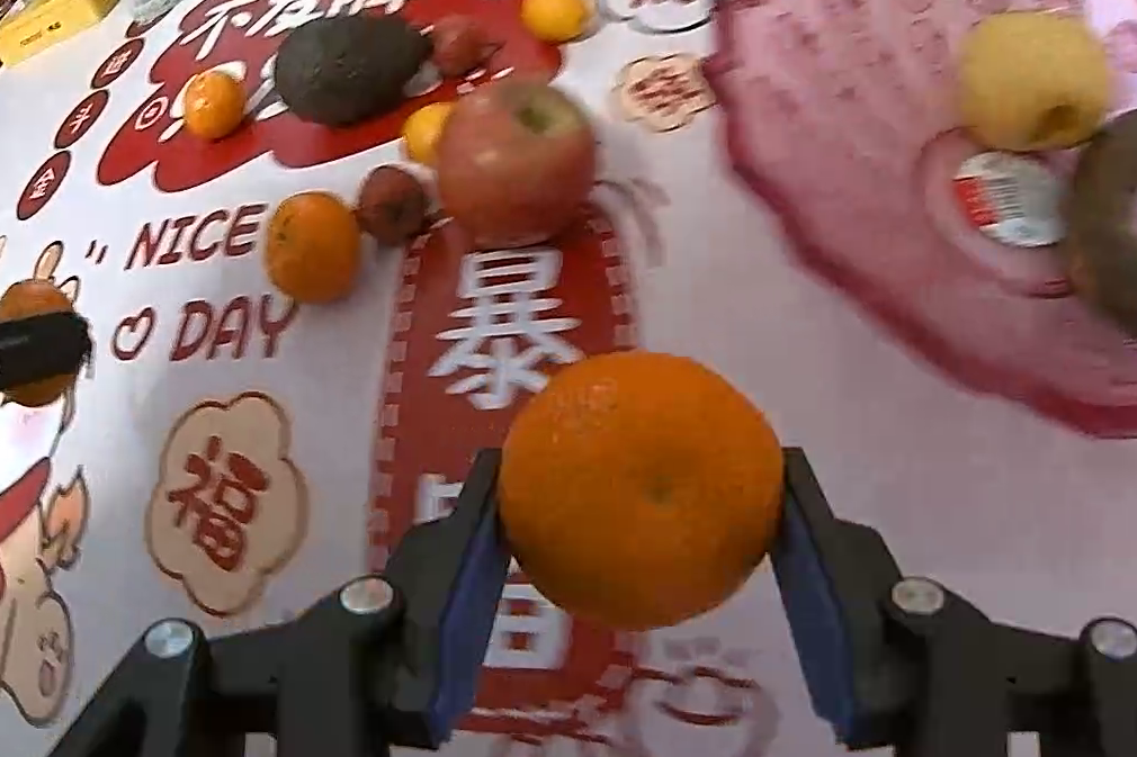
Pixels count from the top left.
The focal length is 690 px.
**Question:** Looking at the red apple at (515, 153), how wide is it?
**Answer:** 5.9 centimeters.

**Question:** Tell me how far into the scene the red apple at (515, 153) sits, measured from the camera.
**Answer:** 23.6 centimeters.

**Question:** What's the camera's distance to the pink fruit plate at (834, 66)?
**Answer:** 27.7 centimeters.

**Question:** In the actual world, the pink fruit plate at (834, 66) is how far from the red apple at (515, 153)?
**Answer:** 14.2 centimeters.

